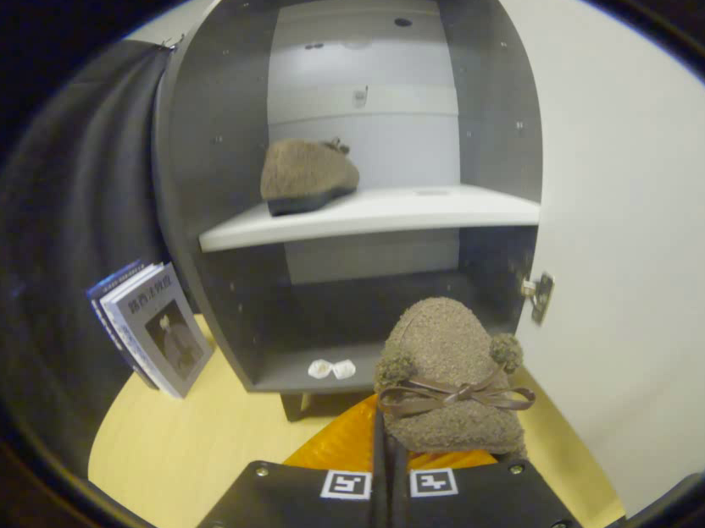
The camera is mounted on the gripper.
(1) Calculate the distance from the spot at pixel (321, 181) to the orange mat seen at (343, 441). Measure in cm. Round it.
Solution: The distance is about 22cm.
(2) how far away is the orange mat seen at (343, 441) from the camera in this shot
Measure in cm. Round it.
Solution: About 9cm from the camera.
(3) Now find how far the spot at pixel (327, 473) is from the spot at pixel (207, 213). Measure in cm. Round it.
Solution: Estimated: 27cm.
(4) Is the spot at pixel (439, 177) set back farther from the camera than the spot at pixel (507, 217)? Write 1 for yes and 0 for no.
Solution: 1
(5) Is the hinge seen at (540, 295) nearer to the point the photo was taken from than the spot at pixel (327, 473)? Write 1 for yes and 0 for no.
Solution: 0
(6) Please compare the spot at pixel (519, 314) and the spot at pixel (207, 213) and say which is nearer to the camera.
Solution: The closer one is the spot at pixel (207, 213).
